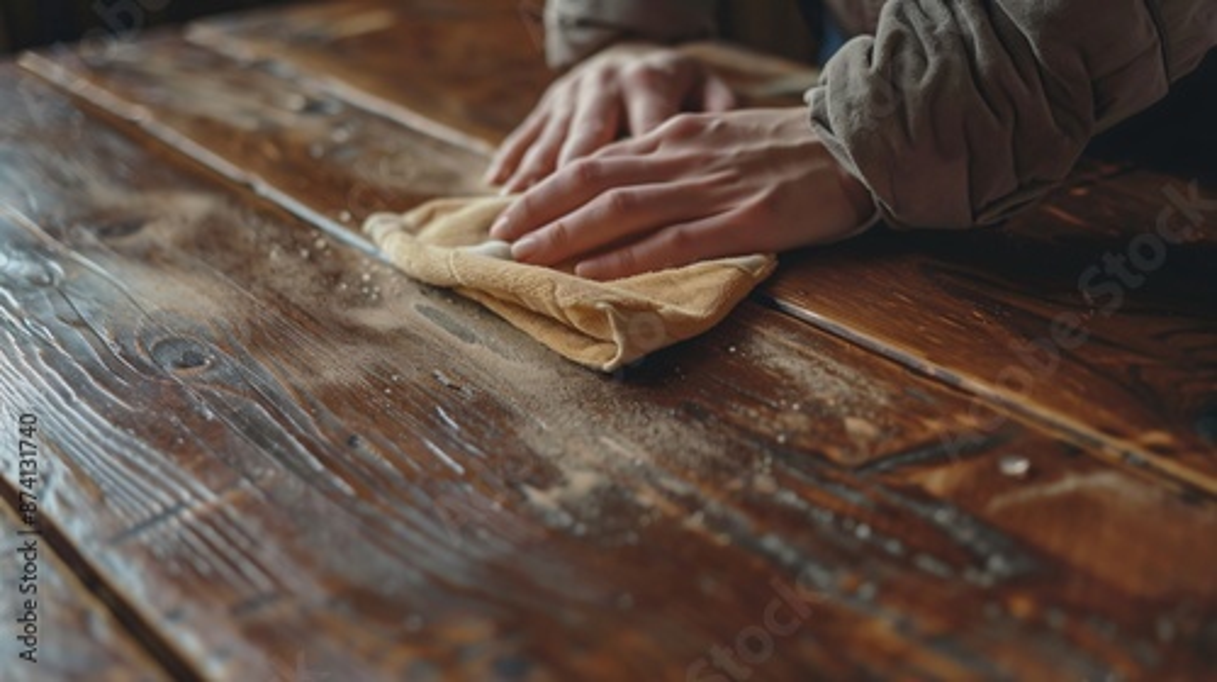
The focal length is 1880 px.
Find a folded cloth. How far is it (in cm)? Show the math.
Position in the image: (558, 291)
Edges: (363, 227), (719, 320)
Size in pixels = √((719 - 363)² + (320 - 227)²) = 368 px
Real size ≈ 17.0 cm
Distance = focal length × real size / size in pixels = 1880 × 17.0 / 368 = 86.8 cm
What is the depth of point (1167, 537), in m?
0.723
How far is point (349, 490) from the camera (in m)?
0.758
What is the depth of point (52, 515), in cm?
74.5
